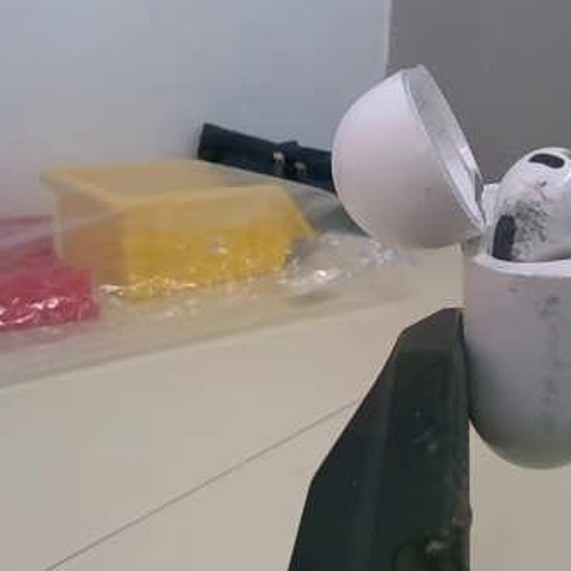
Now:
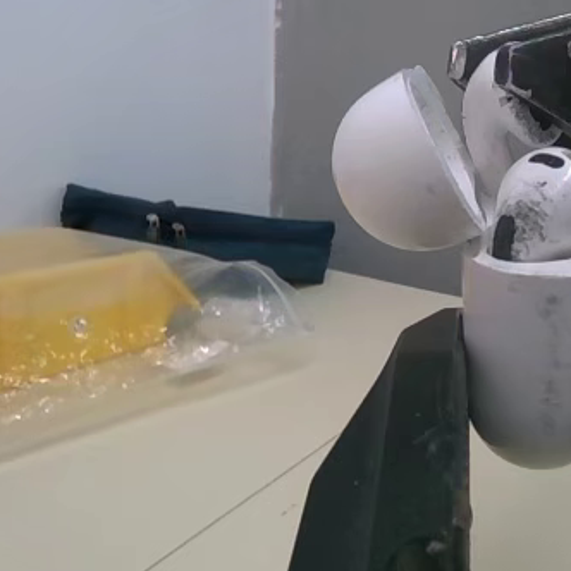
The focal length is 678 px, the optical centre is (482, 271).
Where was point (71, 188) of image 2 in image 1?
[207, 127]
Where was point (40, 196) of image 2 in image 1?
[181, 133]
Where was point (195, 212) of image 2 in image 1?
[314, 152]
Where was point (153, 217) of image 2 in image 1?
[279, 155]
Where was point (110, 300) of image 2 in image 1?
[244, 223]
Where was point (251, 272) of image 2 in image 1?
hidden
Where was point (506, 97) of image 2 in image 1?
moved
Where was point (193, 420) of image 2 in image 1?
[311, 332]
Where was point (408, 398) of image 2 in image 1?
on the gripper
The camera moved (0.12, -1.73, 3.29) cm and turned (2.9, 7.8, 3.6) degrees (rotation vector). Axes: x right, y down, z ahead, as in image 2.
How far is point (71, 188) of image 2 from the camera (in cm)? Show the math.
In image 1: (207, 127)
Lens distortion: too large to triangulate
Depth ≈ 69.3 cm
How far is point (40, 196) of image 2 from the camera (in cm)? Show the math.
In image 1: (181, 133)
Lens distortion: too large to triangulate
Depth ≈ 67.5 cm
